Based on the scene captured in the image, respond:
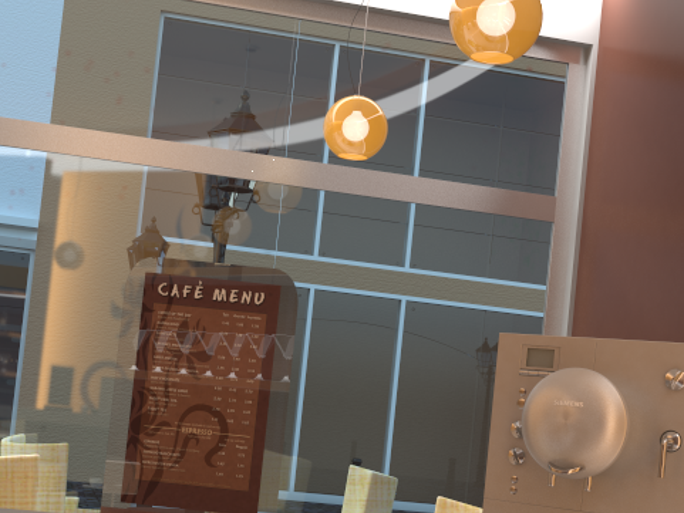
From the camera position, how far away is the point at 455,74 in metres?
7.04

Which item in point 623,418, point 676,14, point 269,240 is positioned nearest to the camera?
point 623,418

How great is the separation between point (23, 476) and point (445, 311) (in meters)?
2.65

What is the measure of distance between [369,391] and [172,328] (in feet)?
16.2

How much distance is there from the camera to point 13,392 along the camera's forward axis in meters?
6.30

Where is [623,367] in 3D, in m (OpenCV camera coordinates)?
(0.35, 0.14, 1.60)

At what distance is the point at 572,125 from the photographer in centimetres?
716

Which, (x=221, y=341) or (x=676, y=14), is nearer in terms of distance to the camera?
(x=221, y=341)

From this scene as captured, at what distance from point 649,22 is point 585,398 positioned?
17.6ft

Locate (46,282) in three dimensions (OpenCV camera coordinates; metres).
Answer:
(-1.51, 0.13, 6.39)

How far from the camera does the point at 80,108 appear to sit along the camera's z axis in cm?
652

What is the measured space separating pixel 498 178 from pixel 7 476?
10.6 ft

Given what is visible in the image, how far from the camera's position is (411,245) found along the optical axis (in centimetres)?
688

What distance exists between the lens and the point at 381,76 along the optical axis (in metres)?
6.93

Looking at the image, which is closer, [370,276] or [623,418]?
[623,418]

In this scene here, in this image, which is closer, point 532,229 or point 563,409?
point 563,409

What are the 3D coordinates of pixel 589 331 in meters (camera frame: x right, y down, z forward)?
(1.31, 0.40, 6.74)

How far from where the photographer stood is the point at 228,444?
1832 millimetres

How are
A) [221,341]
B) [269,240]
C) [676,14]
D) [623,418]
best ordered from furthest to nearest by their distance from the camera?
[269,240] > [676,14] > [221,341] > [623,418]

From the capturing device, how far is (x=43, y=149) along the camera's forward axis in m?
6.45

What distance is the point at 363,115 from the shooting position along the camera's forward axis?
575 cm

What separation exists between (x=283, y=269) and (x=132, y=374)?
4851mm

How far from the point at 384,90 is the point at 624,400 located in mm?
5496
